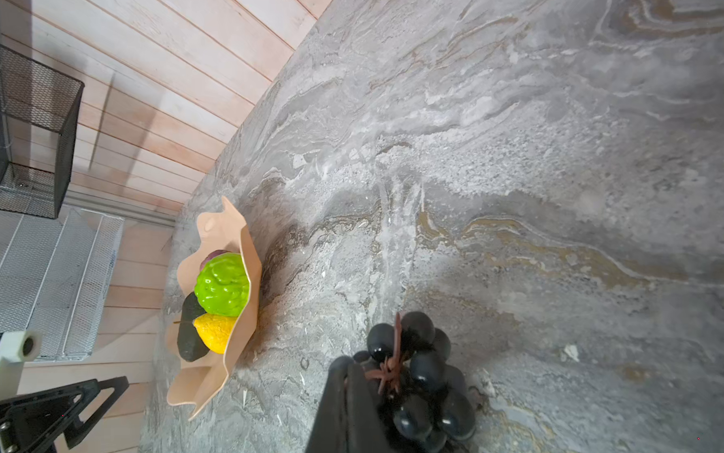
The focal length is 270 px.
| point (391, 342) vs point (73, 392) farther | Point (73, 392). |
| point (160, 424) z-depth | 20.6 inches. |
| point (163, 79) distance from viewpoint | 19.4 inches. |
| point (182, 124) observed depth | 22.8 inches. |
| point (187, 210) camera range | 29.4 inches. |
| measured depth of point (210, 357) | 14.4 inches. |
